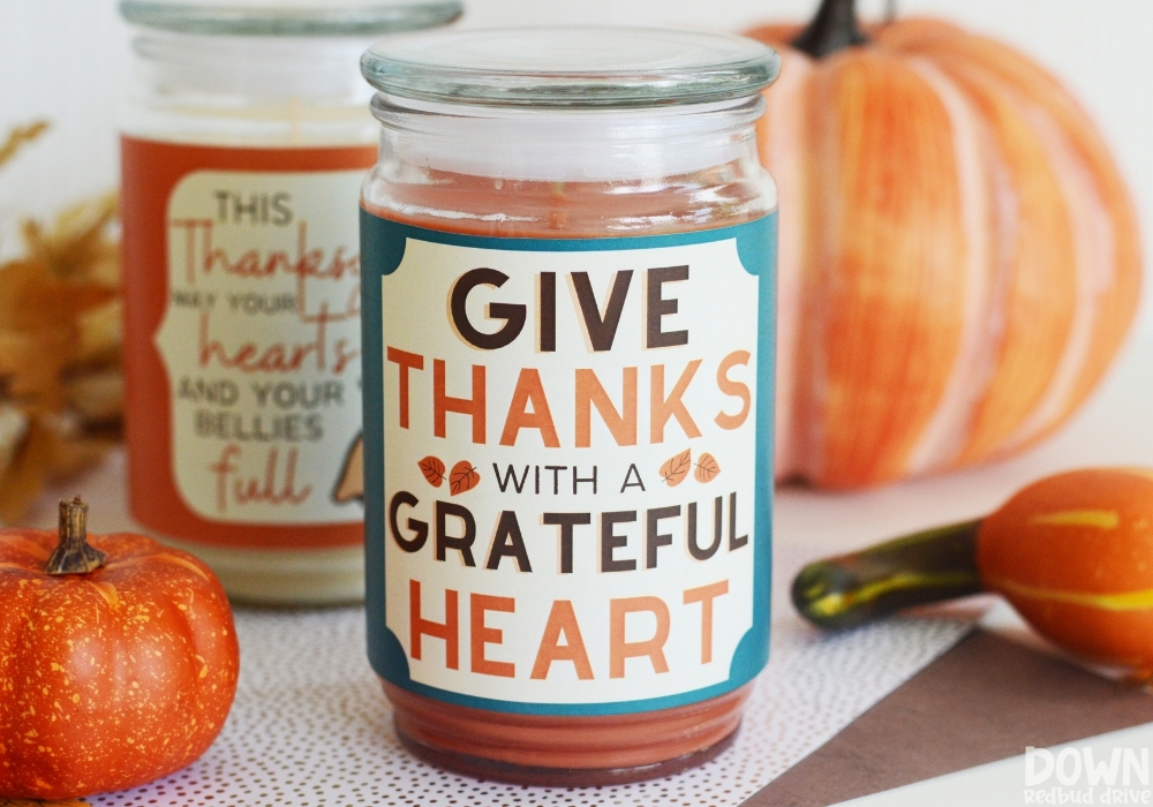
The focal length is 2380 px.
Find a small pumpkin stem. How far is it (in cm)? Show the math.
Position in the image: (74, 542)
Edge pixels: (74, 498), (74, 573)
Span in pixels = 573 - 498 = 75 px
Real span ~ 1.7 cm
Depth = focal length * real span / span in pixels = 2380 * 1.7 / 75 = 53.9 cm
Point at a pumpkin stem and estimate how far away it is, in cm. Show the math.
Position in the image: (889, 577)
Edge pixels: (794, 604), (974, 553)
Span in pixels = sqrt((974 - 794)**2 + (604 - 553)**2) = 187 px
Real span ~ 5.1 cm
Depth = focal length * real span / span in pixels = 2380 * 5.1 / 187 = 64.9 cm
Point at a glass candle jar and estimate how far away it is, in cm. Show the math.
Position in the image: (569, 398)
Edge pixels: (569, 29), (569, 784)
Span in pixels = 784 - 29 = 755 px
Real span ~ 17.2 cm
Depth = focal length * real span / span in pixels = 2380 * 17.2 / 755 = 54.2 cm
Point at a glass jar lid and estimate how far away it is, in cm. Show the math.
Position in the image: (572, 66)
Edge pixels: (361, 66), (780, 66)
Span in pixels = 780 - 361 = 419 px
Real span ~ 9.3 cm
Depth = focal length * real span / span in pixels = 2380 * 9.3 / 419 = 52.8 cm
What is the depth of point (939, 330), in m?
0.730
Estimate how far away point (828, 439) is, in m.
0.750
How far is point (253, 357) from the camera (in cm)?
64.6
